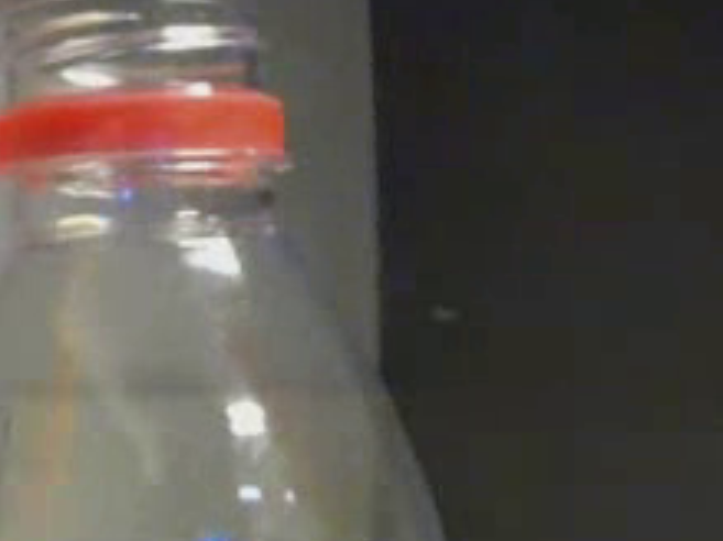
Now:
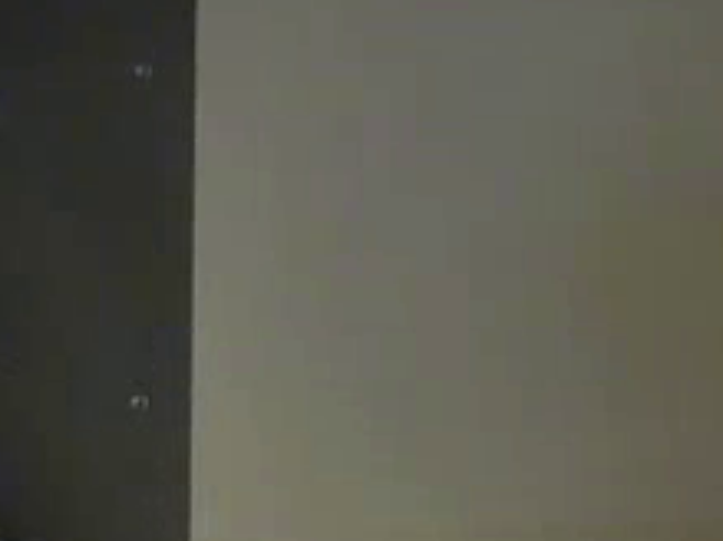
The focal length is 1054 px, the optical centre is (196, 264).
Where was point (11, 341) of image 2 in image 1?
out of view
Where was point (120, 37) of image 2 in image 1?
out of view
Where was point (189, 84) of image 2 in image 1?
out of view
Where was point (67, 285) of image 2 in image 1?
out of view
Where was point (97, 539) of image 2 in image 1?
out of view
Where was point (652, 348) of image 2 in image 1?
out of view
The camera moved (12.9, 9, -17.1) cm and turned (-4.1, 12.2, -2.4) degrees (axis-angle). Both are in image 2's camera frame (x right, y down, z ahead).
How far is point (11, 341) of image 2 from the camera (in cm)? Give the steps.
In image 1: out of view, so can't triangulate
Estimated depth ≈ 56.4 cm
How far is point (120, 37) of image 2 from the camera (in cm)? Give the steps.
In image 1: out of view, so can't triangulate
Estimated depth ≈ 47.0 cm
